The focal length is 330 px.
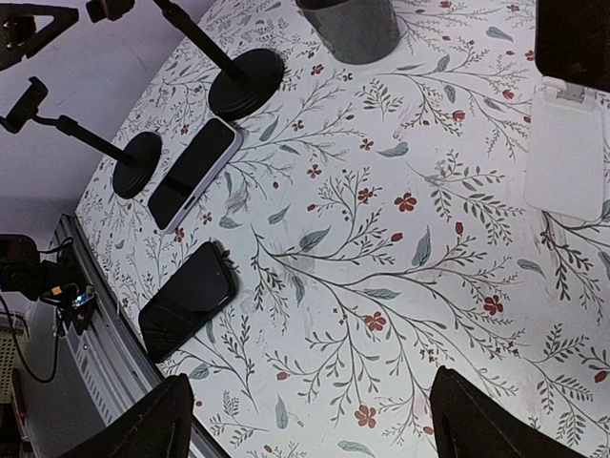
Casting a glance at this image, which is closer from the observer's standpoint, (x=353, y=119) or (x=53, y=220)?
(x=353, y=119)

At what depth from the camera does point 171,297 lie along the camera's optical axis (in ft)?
1.073

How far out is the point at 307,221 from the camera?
287mm

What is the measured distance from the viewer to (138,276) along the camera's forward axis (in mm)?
378

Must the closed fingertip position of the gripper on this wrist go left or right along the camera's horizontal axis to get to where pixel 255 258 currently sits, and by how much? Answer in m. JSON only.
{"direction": "left", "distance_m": 0.048}

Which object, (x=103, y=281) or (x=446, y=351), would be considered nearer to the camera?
(x=446, y=351)

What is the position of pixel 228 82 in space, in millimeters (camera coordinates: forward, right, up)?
(384, -101, 186)

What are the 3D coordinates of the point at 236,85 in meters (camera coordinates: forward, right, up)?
(0.375, -0.087, 0.177)

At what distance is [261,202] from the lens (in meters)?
0.318

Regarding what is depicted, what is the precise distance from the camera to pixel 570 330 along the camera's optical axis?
16.4 centimetres

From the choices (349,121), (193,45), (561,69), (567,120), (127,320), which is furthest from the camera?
(193,45)

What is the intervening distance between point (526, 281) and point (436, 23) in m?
0.280

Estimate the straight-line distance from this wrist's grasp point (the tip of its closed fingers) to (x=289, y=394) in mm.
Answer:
174

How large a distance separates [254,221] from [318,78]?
17.4 centimetres

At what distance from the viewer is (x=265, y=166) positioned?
0.330m

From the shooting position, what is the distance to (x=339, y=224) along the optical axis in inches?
10.69

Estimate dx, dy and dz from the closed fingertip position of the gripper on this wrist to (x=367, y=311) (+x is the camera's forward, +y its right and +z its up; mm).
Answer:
(145, 45, -12)

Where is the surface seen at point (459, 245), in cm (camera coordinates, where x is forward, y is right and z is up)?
(22.1, 11.3, -1.4)

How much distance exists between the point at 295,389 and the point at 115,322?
283 millimetres

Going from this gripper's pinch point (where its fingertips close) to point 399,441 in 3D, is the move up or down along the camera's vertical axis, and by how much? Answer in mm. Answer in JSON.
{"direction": "down", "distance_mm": 103}

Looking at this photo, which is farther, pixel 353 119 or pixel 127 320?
pixel 127 320

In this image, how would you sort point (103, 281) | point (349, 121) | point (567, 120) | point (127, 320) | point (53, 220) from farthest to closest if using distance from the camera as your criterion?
point (53, 220), point (103, 281), point (127, 320), point (349, 121), point (567, 120)

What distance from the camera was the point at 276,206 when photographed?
30.8 cm

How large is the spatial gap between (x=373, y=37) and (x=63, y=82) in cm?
58.2

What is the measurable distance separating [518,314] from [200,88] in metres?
0.487

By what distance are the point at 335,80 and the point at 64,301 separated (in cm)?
51.5

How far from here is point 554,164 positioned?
19.6 centimetres
